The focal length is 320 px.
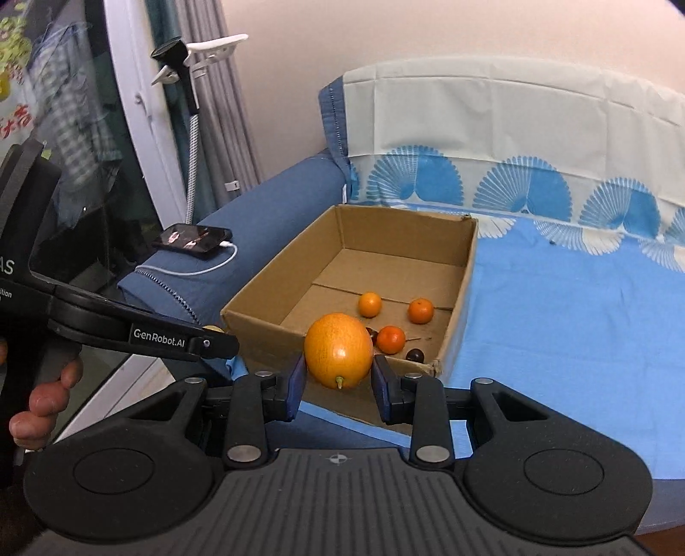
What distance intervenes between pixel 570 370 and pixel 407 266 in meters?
0.347

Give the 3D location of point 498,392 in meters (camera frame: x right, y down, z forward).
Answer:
(0.046, 0.031, 0.081)

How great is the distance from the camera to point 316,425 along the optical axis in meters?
0.393

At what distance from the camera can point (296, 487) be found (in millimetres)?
48

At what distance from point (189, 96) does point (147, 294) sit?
0.671 m

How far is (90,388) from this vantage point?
2.926ft

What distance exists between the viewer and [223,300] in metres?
0.477

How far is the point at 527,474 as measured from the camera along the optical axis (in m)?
0.045

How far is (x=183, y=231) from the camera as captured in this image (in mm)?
528

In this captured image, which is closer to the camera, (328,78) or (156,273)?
(156,273)

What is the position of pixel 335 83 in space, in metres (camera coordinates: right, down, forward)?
(-0.012, -0.566, 0.763)

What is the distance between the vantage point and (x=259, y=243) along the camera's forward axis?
0.557 m

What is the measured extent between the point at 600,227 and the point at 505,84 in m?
0.433

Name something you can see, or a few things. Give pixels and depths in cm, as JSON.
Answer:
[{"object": "glossy orange citrus", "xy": [338, 350], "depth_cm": 12.4}]

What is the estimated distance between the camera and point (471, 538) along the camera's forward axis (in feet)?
0.111

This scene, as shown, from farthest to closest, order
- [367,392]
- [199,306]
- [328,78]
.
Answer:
[328,78] > [199,306] > [367,392]

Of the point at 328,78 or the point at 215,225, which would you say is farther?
the point at 328,78

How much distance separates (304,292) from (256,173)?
0.825 m
